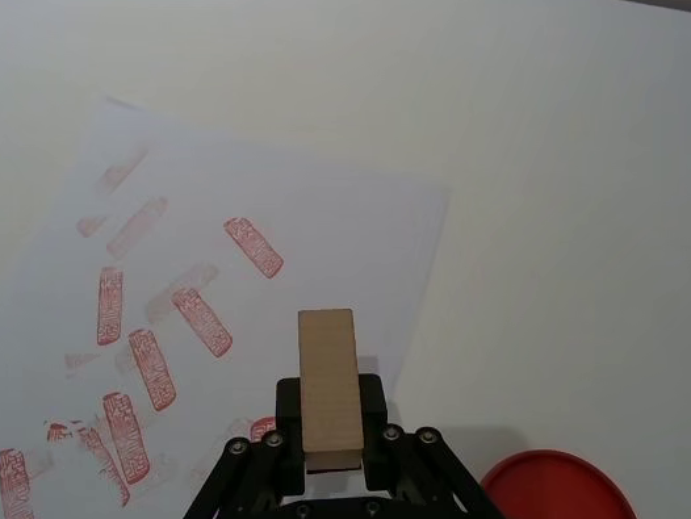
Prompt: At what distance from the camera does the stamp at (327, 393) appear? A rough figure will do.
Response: 6 inches

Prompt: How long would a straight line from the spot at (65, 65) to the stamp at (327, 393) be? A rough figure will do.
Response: 11 inches

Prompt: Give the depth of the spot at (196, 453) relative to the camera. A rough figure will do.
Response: 9 inches

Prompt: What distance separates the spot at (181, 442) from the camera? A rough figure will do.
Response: 9 inches

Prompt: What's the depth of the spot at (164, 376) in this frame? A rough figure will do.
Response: 9 inches

